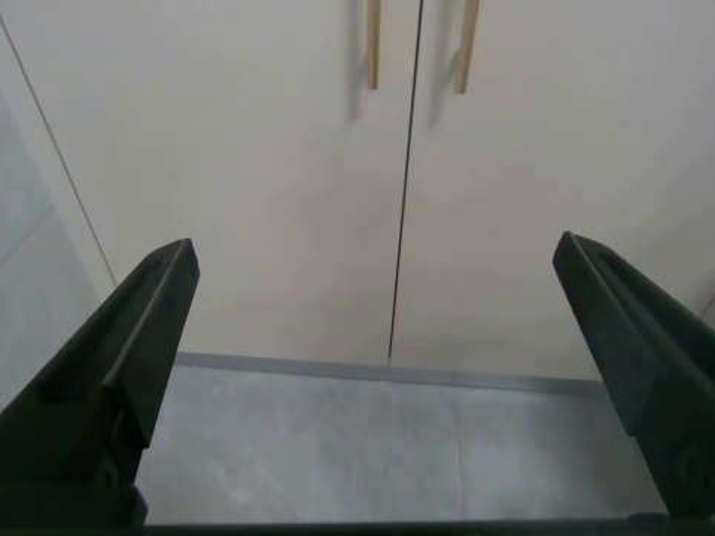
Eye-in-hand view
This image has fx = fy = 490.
<question>I'd like the distance from the camera to the spot at pixel <574, 414>. Answer in centimetres.</question>
<answer>86.8 cm.</answer>
<question>Estimate how far from the lens the closed cabinet doors seen at <398, 149> is. Answer in centimetres.</question>
<answer>52.2 cm.</answer>
<question>Estimate the distance from the camera to the spot at pixel <490, 23>. Answer in centimetres.</question>
<answer>43.0 cm.</answer>
